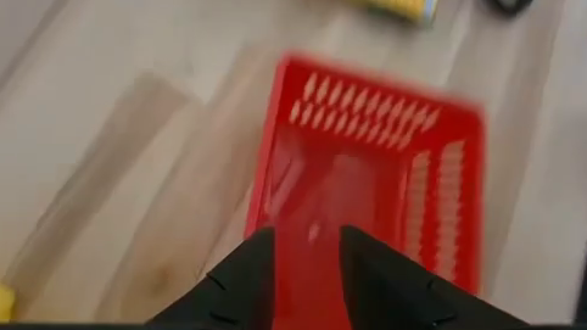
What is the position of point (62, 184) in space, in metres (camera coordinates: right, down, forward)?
(-0.119, 0.010, 0.196)

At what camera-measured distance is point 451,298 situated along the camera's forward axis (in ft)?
0.219

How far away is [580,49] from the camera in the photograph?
307 millimetres

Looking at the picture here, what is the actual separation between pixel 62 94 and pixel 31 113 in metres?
0.019

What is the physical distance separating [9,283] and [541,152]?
32.9cm

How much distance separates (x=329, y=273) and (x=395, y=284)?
15.7cm

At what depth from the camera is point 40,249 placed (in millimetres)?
188

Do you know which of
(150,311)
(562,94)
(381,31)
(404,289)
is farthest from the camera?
(562,94)

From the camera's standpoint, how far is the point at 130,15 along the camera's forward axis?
223mm

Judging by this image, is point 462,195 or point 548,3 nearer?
point 462,195

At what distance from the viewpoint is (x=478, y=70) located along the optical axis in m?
0.279

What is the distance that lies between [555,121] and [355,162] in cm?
15.9

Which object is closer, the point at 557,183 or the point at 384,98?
the point at 384,98

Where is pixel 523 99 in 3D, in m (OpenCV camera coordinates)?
(0.161, -0.046, 0.284)

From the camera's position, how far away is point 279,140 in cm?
23.0

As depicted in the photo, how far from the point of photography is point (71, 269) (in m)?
0.189

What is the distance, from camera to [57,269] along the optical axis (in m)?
0.188
